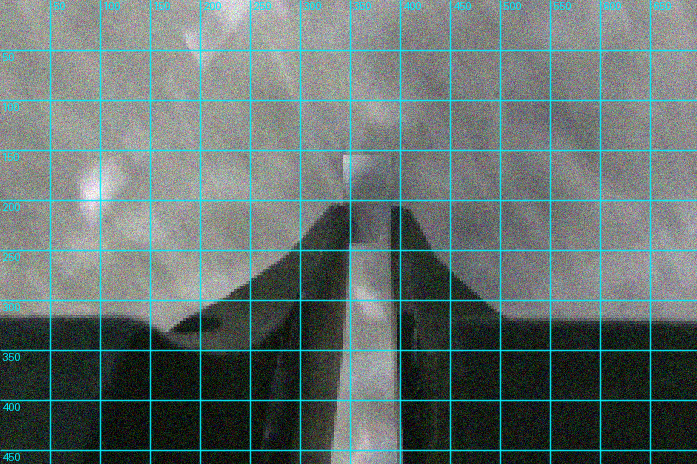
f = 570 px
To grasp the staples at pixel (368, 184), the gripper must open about 1.2 centimetres.
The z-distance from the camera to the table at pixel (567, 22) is 14.3 centimetres.
